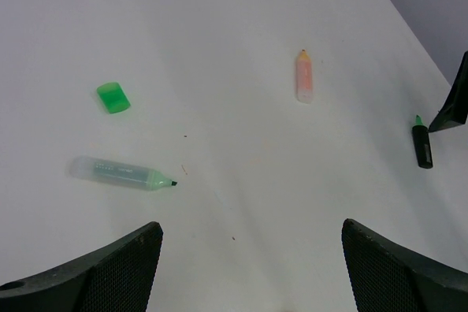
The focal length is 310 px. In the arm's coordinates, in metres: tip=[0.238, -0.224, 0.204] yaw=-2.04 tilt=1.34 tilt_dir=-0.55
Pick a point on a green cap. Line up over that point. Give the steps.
Green cap: pixel (110, 92)
Where the gripper would land: (190, 285)
Gap right in the picture: about -0.112 m
Gap up in the picture: about 0.207 m
Picture right, in the arm's axes = (cos(yaw), sin(yaw)) = (cos(-2.04), sin(-2.04)) = (-0.452, -0.892)
Picture up, in the arm's axes = (-sin(yaw), cos(yaw)) = (0.892, -0.452)
Move = gap right * picture right + gap up * picture up = -0.112 * (-0.452, -0.892) + 0.207 * (0.892, -0.452) = (0.235, 0.006) m
Target = tip + move = (0.238, -0.224) + (0.235, 0.006) = (0.473, -0.218) m
Length of the move = sqrt(0.235^2 + 0.006^2) = 0.235 m
Already lined up (within 0.02 m)? 0.235 >= 0.02, so no
